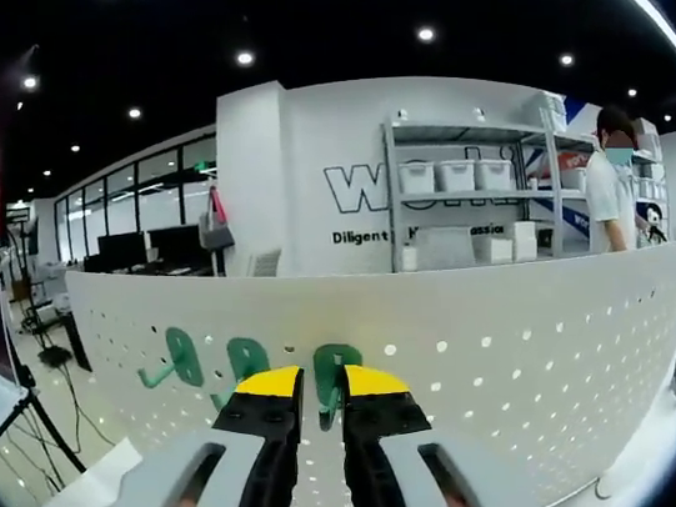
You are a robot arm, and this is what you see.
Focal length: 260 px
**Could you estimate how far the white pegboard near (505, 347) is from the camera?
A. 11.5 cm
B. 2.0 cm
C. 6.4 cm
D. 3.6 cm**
A. 11.5 cm

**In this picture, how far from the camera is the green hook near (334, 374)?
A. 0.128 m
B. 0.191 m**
A. 0.128 m

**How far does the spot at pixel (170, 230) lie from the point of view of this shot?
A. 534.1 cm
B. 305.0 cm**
B. 305.0 cm

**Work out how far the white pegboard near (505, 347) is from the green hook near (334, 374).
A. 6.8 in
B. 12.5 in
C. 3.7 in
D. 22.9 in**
C. 3.7 in

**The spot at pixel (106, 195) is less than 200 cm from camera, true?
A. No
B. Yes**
A. No

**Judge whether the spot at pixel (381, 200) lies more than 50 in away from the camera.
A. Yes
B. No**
A. Yes

